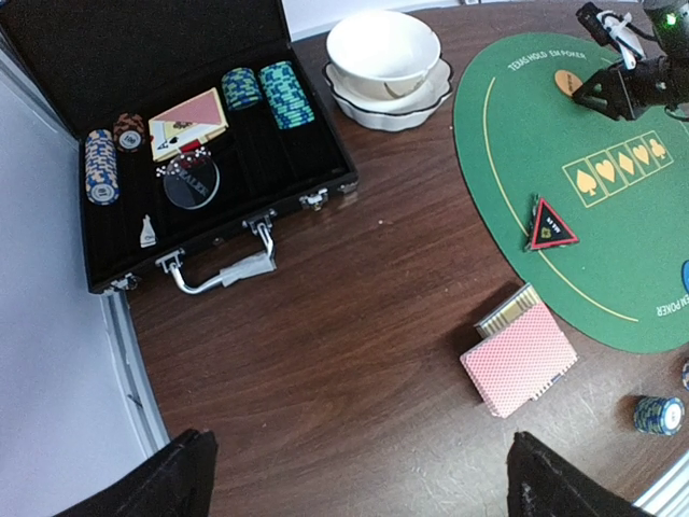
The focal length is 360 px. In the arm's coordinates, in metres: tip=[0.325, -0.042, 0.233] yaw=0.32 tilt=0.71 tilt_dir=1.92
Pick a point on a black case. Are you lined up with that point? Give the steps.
Black case: at (103, 59)
Where the gripper would land if it went straight down: (362, 400)
Gap right in the picture ≈ -0.286 m
Gap up in the picture ≈ 0.329 m
Picture right, in the arm's axes = (cos(yaw), sin(yaw)) = (cos(0.32), sin(0.32)) = (0.949, 0.315)
Picture up, in the arm's axes = (-sin(yaw), cos(yaw)) = (-0.315, 0.949)
Move = gap right × picture right + gap up × picture up = -0.286 × (0.949, 0.315) + 0.329 × (-0.315, 0.949) = (-0.375, 0.222) m
Target = tip + move = (0.325, -0.042) + (-0.375, 0.222) = (-0.050, 0.180) m
Distance to move = √((-0.375)² + 0.222²) = 0.436 m
Lined up (within 0.02 m)? 0.436 ≥ 0.02, so no
